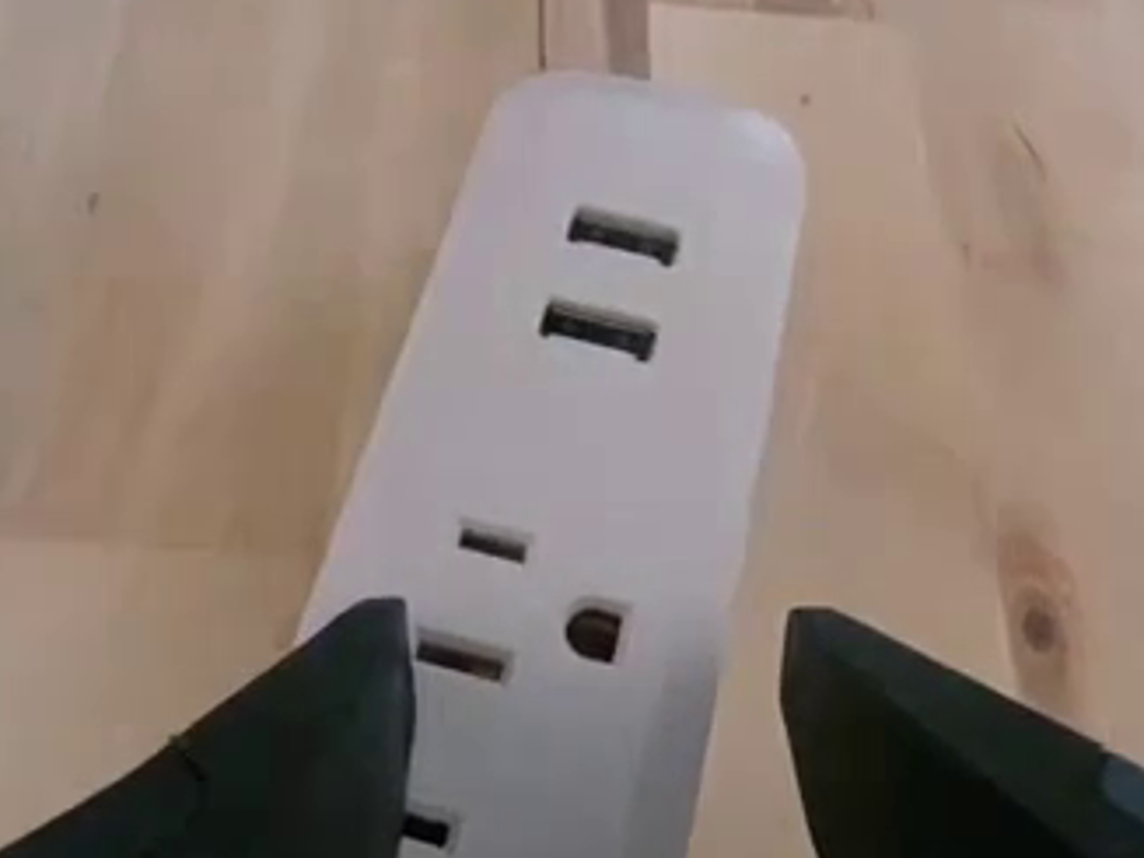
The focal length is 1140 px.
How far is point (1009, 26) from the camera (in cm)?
22.9
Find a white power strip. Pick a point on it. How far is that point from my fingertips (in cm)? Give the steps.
Where the fingertips would meet: at (607, 667), depth ≈ 11.0 cm
White power strip: at (544, 516), depth ≈ 11.7 cm
Forward = object depth - fingertip depth = 11.7 - 11.0 = 0.7 cm
Right of the fingertips ≈ -0.6 cm
Down from the fingertips ≈ -1.4 cm
Distance = sqrt(forward^2 + right^2 + down^2) = sqrt(0.7^2 + (-0.6)^2 + (-1.4)^2) = 1.7 cm
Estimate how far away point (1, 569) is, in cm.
16.3
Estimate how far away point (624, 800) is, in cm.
10.6
